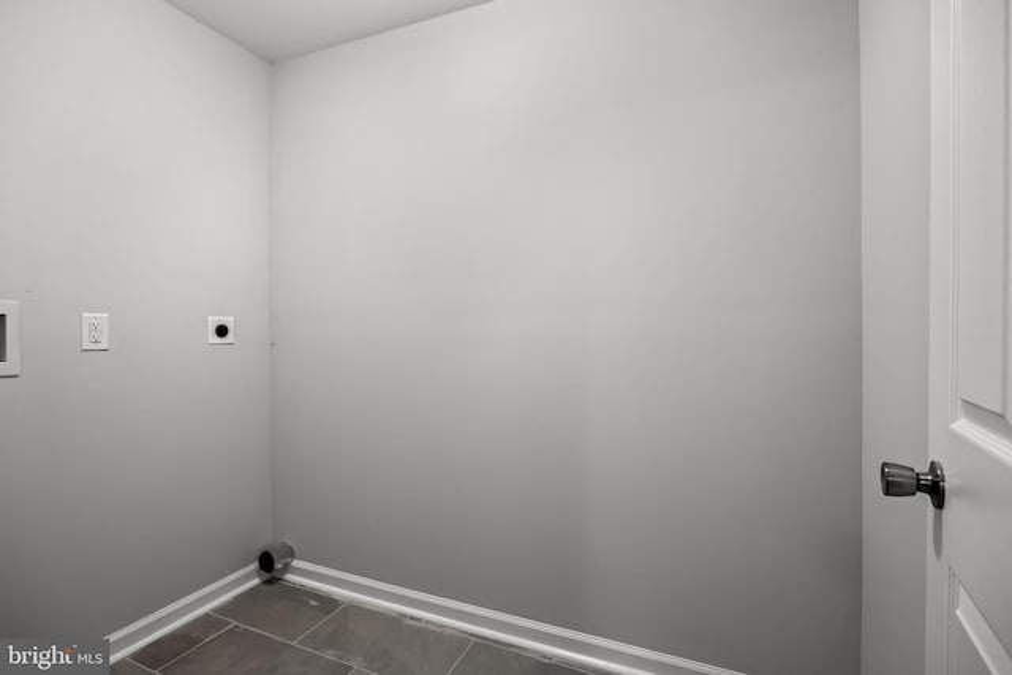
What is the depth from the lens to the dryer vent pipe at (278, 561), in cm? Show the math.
Opposite edges: (256, 559), (294, 559)
Physical size across the line of sight ≈ 17.5 cm
Size in pixels = 294 - 256 = 38 px
Focal length ≈ 450 px
Depth = focal length * physical size / size in pixels = 450 * 17.5 / 38 = 207.2 cm
